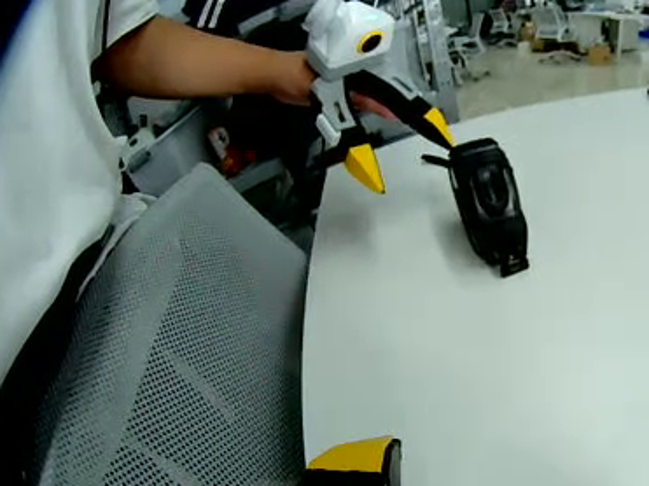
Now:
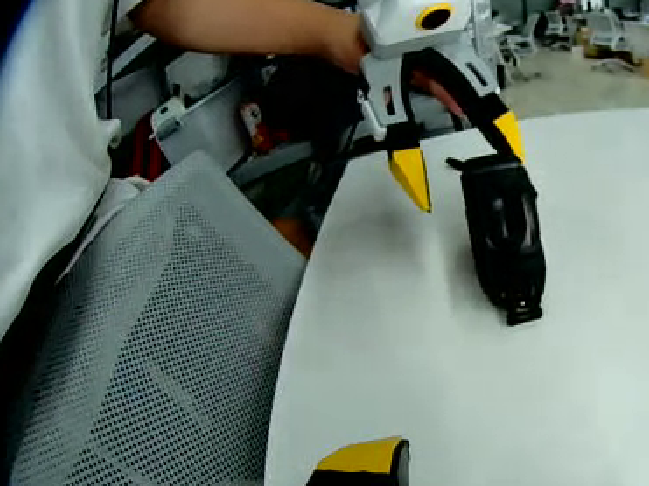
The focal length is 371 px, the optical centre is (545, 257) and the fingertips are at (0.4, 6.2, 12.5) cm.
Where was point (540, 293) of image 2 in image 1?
[525, 248]
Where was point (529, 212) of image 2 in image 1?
[509, 183]
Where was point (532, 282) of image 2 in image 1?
[518, 240]
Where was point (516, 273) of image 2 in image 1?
[504, 234]
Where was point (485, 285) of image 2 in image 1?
[477, 248]
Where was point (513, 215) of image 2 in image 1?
[498, 185]
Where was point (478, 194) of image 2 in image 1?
[466, 172]
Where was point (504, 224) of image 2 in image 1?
[492, 192]
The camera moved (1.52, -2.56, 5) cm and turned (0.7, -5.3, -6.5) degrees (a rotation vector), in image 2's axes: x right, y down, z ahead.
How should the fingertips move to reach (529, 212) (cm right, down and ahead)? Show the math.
In image 1: (509, 183)
Lens distortion: small
Corrected for the turn = (509, 183) rotated by (-0.7, 5.3, 6.5) degrees = (552, 186)
Disparity in y = 186 − 212 = -26 px
Pixels from centre = 186 − 257 = -71 px
Depth = (focal length × move down − pixels from centre × move ahead) / disparity = (371 × (-2.56) − (-71) × 5) / (-26) = (-949.76 − (-355)) / (-26) = -594.76 / (-26) = 22.9 cm
Right of the camera = (x − centre x) × depth / focal length = (529 − 545) × 22.9 / 371 = -1.0 cm
Down from the camera = (y − centre y) × depth / focal length = (212 − 257) × 22.9 / 371 = -2.8 cm
From the fingertips = (right, down, depth) − fingertips = (-1.0, -2.8, 22.9) − (0.4, 6.2, 12.5) = (-1.4, -9.0, 10.4) cm
Would the fingertips close on that exact spot? no
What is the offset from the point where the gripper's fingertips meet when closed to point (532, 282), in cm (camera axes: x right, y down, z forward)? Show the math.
In image 1: (518, 240)
Lens distortion: small
Corrected for the turn = (518, 240) rotated by (-0.7, 5.3, 6.5) degrees = (554, 244)
Disparity in y = 244 − 282 = -38 px
Pixels from centre = 244 − 257 = -13 px
Depth = (focal length × move down − pixels from centre × move ahead) / disparity = (371 × (-2.56) − (-13) × 5) / (-38) = (-949.76 − (-65)) / (-38) = -884.76 / (-38) = 23.3 cm
Right of the camera = (x − centre x) × depth / focal length = (532 − 545) × 23.3 / 371 = -0.8 cm
Down from the camera = (y − centre y) × depth / focal length = (282 − 257) × 23.3 / 371 = 1.6 cm
From the fingertips = (right, down, depth) − fingertips = (-0.8, 1.6, 23.3) − (0.4, 6.2, 12.5) = (-1.2, -4.6, 10.8) cm
Would the fingertips close on that exact spot? no
